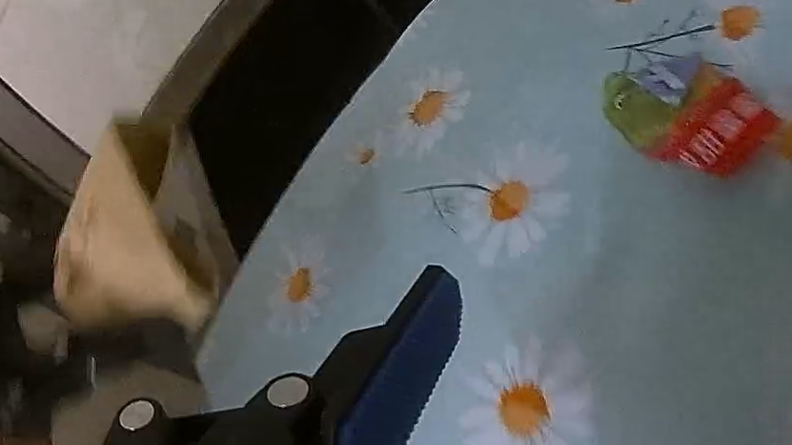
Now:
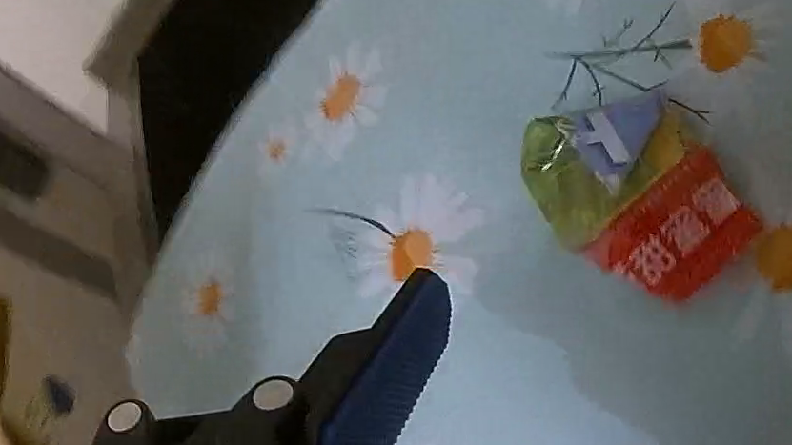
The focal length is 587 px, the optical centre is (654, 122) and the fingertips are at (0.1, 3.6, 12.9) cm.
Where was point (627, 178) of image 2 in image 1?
[683, 100]
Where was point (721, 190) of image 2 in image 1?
[749, 100]
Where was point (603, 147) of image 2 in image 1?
[664, 82]
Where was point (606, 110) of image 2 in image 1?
[662, 65]
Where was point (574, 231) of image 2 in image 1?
[647, 140]
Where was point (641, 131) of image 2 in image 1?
[689, 74]
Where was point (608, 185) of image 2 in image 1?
[671, 104]
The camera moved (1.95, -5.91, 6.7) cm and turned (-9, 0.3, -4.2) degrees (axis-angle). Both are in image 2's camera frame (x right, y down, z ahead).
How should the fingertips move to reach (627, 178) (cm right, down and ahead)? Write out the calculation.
In image 1: (683, 100)
Lens distortion: small
With the camera's turn undone = (683, 100) rotated by (9, -0.3, 4.2) degrees = (685, 9)
Shift in y = 9 - 178 = -169 px
Pixels from centre = 9 - 122 = -113 px
Depth = (focal length · move down - pixels from centre · move ahead) / shift = (587 · (-5.91) - (-113) · 6.7) / (-169) = (-3469.17 - (-757.1)) / (-169) = -2712.07 / (-169) = 16.0 cm
Right of the camera = (x - centre x) · depth / focal length = (627 - 654) · 16.0 / 587 = -0.7 cm
Down from the camera = (y - centre y) · depth / focal length = (178 - 122) · 16.0 / 587 = 1.5 cm
Offset = (right, down, depth) - fingertips = (-0.7, 1.5, 16.0) - (0.1, 3.6, 12.9) = (-0.8, -2.1, 3.1) cm
Between the fingers? no
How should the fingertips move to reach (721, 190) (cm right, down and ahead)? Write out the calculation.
In image 1: (749, 100)
Lens distortion: small
With the camera's turn undone = (749, 100) rotated by (9, -0.3, 4.2) degrees = (752, 14)
Shift in y = 14 - 190 = -176 px
Pixels from centre = 14 - 122 = -108 px
Depth = (focal length · move down - pixels from centre · move ahead) / shift = (587 · (-5.91) - (-108) · 6.7) / (-176) = (-3469.17 - (-723.6)) / (-176) = -2745.57 / (-176) = 15.6 cm
Right of the camera = (x - centre x) · depth / focal length = (721 - 654) · 15.6 / 587 = 1.8 cm
Down from the camera = (y - centre y) · depth / focal length = (190 - 122) · 15.6 / 587 = 1.8 cm
Offset = (right, down, depth) - fingertips = (1.8, 1.8, 15.6) - (0.1, 3.6, 12.9) = (1.7, -1.8, 2.7) cm
Between the fingers? no
